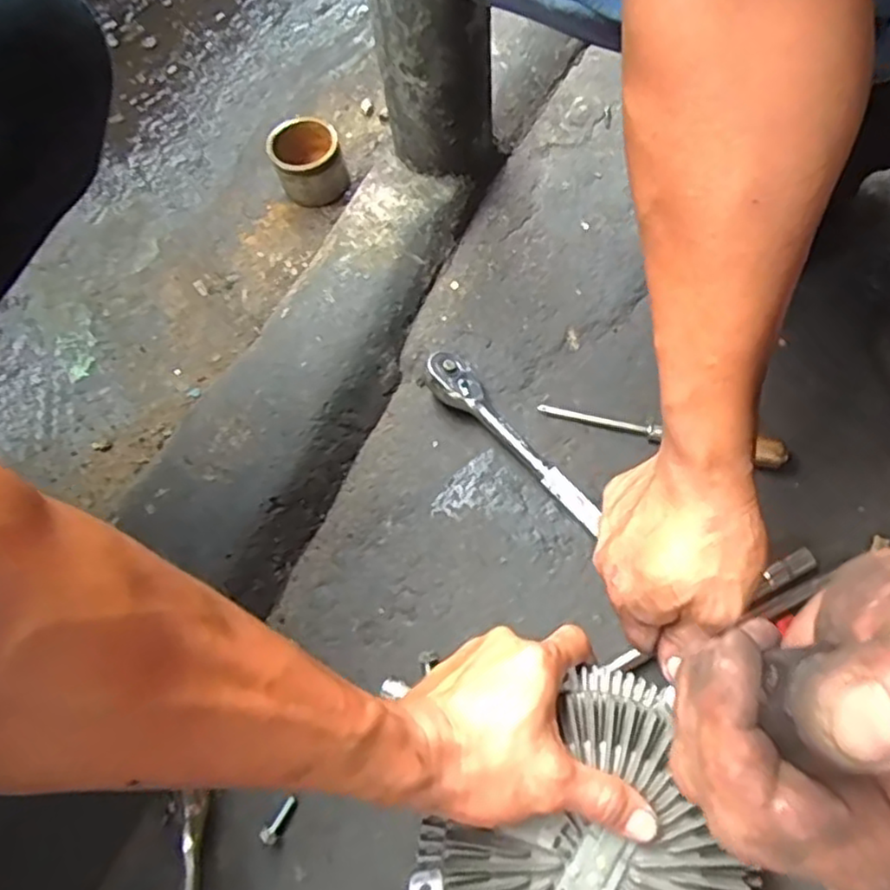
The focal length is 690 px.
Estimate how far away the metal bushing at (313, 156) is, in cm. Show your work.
Edge pixels: (294, 118), (321, 207)
Real span ≈ 8.4 cm
Apparent span = √((321 − 294)² + (207 − 118)²) = 93 px
Distance = focal length × real span ÷ apparent span = 690 × 8.4 ÷ 93 = 62.3 cm
